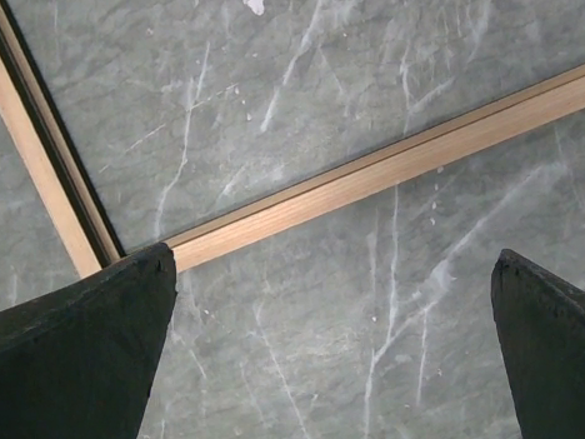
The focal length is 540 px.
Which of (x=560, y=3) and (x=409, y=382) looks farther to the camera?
(x=409, y=382)

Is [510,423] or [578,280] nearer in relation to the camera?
[578,280]

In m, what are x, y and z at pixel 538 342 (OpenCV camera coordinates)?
(0.051, 0.026, 0.108)

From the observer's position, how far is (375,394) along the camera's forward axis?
1.068ft

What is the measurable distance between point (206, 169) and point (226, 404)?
14.7cm

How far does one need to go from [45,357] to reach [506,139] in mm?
233

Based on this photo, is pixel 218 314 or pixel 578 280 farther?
pixel 218 314

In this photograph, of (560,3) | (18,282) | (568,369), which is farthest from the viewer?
(18,282)

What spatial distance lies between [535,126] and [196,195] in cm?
19.3

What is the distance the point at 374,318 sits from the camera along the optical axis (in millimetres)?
316

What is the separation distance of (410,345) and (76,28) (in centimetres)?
26.7

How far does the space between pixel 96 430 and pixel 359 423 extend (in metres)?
0.248

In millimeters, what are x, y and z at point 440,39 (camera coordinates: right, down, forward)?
(80, -97, 278)

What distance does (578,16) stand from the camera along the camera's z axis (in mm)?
260

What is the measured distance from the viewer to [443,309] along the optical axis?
1.005ft

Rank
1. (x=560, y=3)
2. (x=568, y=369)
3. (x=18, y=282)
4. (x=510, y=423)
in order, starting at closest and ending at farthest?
1. (x=568, y=369)
2. (x=560, y=3)
3. (x=510, y=423)
4. (x=18, y=282)

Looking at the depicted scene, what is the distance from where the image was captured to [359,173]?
282 mm

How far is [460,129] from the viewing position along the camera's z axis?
26.6 centimetres

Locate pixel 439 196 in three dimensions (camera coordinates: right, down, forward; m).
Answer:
(0.082, -0.013, 0.294)

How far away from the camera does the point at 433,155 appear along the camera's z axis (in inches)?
10.67

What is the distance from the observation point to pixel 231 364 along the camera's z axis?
0.342 metres

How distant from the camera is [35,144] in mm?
318

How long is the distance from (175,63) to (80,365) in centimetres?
24.0
